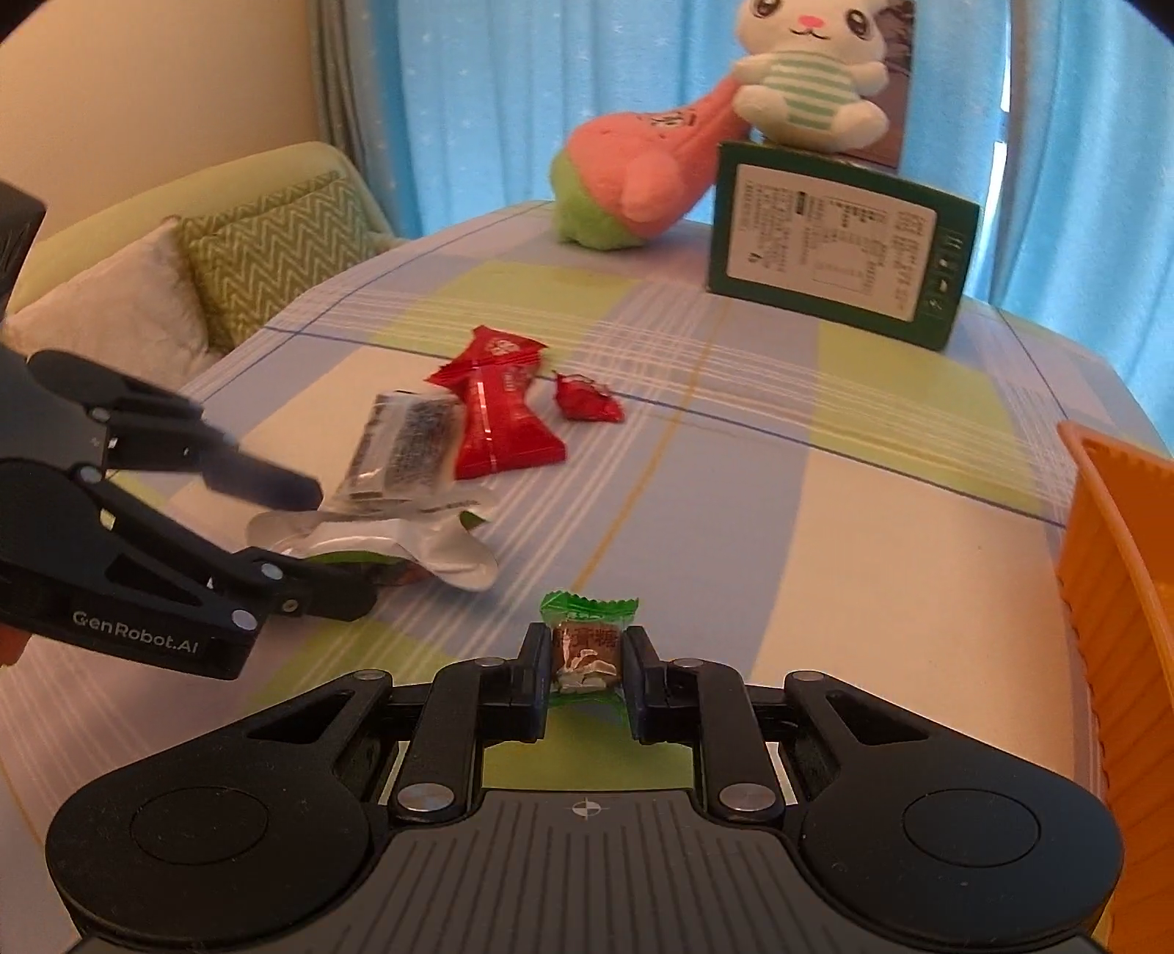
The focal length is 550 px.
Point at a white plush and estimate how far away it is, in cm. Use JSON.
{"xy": [813, 64], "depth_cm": 28.0}
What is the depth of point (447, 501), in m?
0.212
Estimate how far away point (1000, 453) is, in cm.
26.2
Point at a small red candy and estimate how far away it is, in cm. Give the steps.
Pixel: (580, 398)
Edge pixels: (555, 397), (617, 400)
Span in the image = √((617 − 555)² + (400 − 397)²) = 62 px
Actual span ≈ 3.2 cm
Depth = focal length × actual span ÷ span in the image = 550 × 3.2 ÷ 62 = 28.4 cm
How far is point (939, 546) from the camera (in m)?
0.212
